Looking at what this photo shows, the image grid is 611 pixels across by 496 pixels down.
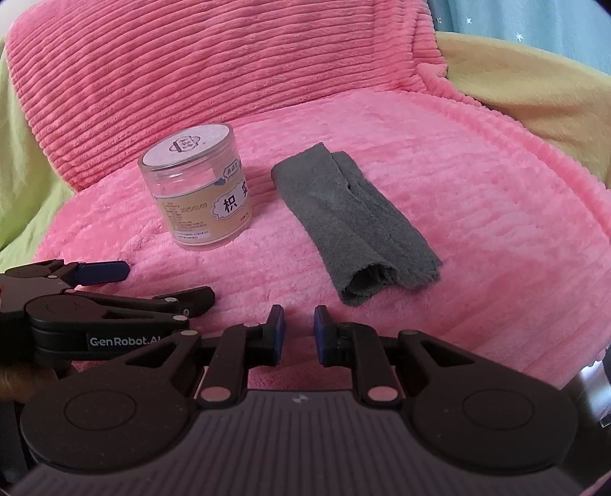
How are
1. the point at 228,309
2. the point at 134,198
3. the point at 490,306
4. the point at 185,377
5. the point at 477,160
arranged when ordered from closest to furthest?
1. the point at 185,377
2. the point at 490,306
3. the point at 228,309
4. the point at 477,160
5. the point at 134,198

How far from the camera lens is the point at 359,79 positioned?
495 mm

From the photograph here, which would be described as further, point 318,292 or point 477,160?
point 477,160

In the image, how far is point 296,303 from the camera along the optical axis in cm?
18.1

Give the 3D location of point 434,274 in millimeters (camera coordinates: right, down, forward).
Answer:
(82, 15, 169)

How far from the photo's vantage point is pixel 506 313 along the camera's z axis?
140 millimetres

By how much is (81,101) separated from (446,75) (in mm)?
681

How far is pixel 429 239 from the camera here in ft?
0.651

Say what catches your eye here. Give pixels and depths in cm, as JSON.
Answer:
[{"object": "folded grey cloth", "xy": [351, 225], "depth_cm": 21.1}]

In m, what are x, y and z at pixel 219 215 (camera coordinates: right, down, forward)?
(-0.068, -0.028, 0.222)

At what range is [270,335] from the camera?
10.0 centimetres

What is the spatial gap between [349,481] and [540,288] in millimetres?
185

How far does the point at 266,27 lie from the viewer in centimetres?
39.8

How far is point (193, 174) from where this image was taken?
0.636 feet

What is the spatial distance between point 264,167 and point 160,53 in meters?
0.311

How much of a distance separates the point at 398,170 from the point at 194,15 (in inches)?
17.09

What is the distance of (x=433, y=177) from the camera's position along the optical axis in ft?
0.844

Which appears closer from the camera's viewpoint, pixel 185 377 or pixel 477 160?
pixel 185 377
